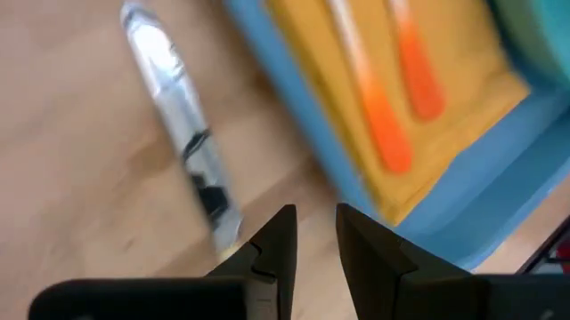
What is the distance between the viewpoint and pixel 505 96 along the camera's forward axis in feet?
0.596

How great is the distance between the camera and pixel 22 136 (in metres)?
0.103

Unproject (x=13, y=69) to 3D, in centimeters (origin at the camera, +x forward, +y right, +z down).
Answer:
(9.9, -9.5, -3.3)

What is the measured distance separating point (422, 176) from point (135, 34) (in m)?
0.158

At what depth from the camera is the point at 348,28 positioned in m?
0.135

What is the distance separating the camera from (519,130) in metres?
0.199

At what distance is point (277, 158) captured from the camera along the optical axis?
13.9 cm

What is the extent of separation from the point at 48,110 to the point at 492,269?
28.7cm

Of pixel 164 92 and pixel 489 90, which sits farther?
pixel 489 90

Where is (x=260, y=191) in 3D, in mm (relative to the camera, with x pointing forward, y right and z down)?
(138, -13, 13)

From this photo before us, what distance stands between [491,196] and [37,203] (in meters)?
0.239

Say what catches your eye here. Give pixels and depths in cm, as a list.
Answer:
- knife [183, 133]: 12.0 cm

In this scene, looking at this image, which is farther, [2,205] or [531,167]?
[531,167]

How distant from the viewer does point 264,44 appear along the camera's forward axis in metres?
0.110

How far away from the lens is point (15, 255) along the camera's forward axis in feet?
0.353

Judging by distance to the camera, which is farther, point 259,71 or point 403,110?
point 403,110

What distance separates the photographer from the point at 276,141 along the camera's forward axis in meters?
0.137

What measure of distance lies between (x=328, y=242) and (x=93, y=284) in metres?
0.133
